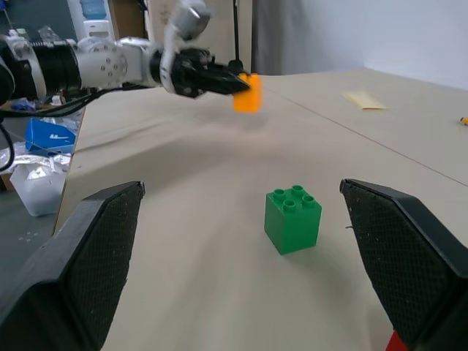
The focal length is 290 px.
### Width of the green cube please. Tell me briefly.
Around 1.7 in, I'd say.

